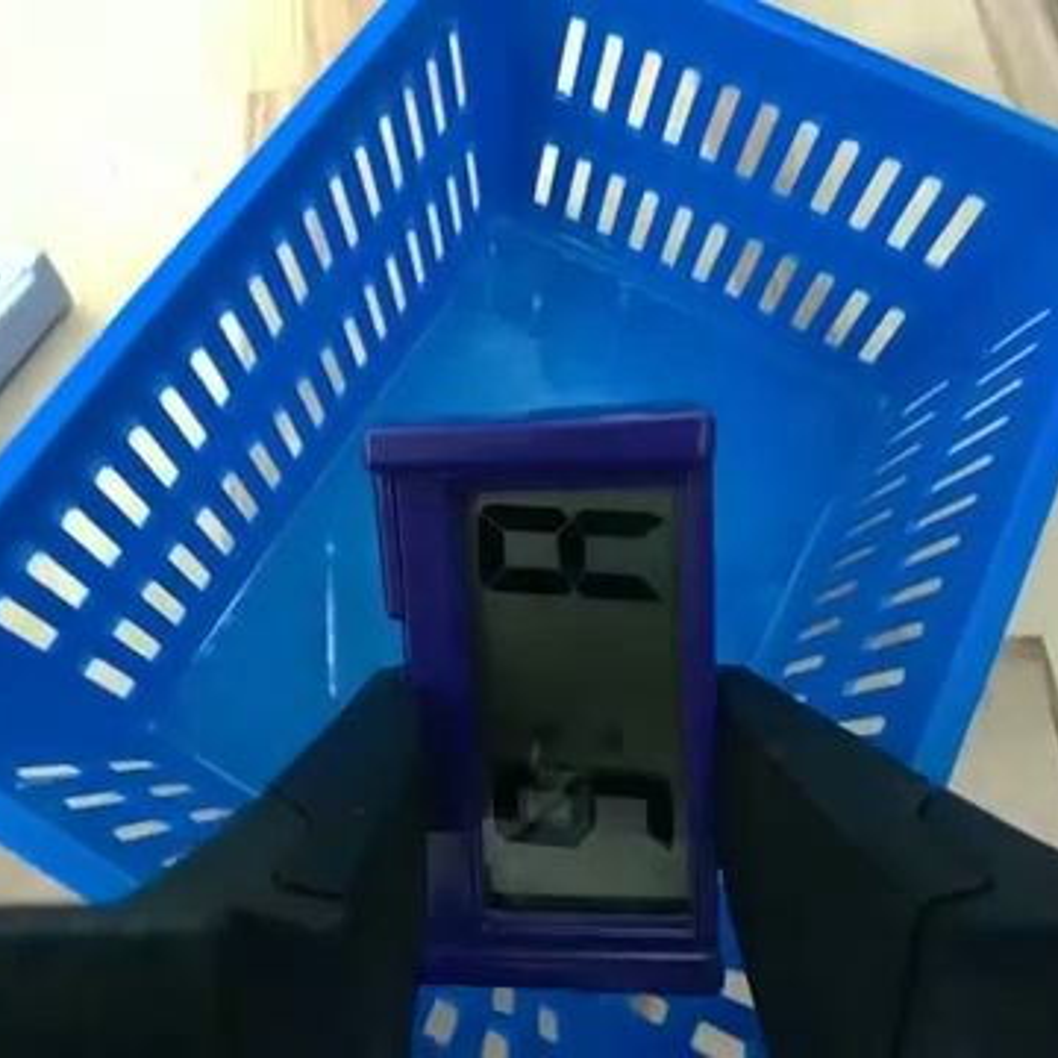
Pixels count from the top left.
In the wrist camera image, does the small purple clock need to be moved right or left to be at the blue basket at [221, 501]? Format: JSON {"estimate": "left"}
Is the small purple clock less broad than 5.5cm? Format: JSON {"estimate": true}
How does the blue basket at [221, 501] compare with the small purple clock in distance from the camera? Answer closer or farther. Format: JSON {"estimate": "farther"}
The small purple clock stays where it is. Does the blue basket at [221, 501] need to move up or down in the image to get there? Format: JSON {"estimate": "down"}
